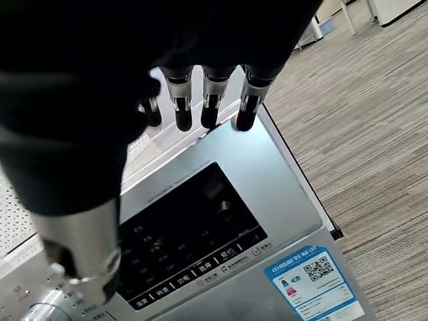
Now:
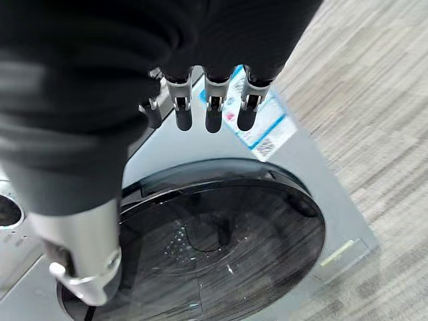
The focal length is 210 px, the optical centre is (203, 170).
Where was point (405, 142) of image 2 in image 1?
out of view
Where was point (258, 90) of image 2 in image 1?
on the gripper
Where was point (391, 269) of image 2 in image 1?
out of view
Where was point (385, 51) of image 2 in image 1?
out of view
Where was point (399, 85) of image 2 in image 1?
out of view
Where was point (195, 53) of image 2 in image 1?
on the gripper
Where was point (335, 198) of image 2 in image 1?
out of view
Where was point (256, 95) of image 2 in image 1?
on the gripper
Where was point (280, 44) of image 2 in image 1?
on the gripper
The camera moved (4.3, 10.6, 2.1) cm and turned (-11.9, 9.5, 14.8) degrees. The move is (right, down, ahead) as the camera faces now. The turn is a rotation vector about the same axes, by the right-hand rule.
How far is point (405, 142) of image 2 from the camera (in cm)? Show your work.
Match in image 1: out of view, so can't triangulate
Depth ≈ 63.8 cm
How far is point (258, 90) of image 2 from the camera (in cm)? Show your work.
Match in image 1: it moves with the camera, so can't triangulate
Depth ≈ 12.4 cm
